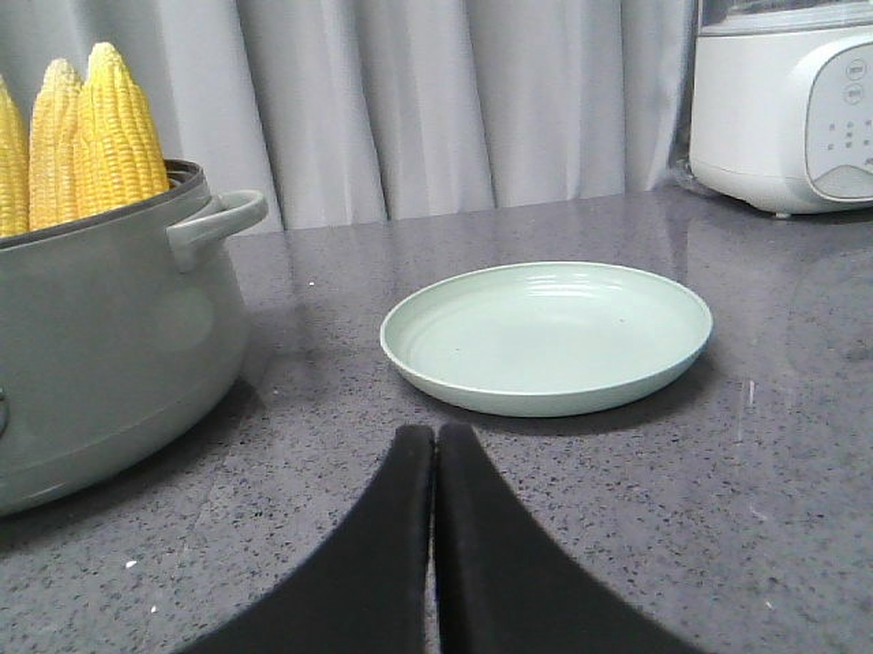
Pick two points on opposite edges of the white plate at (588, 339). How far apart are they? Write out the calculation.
Real size ≈ 18.9 cm
Edge pixels: (381, 339), (707, 339)
Apparent size = 707 − 381 = 326 px
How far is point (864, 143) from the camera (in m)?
0.576
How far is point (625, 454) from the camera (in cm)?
32.8
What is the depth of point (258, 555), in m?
0.290
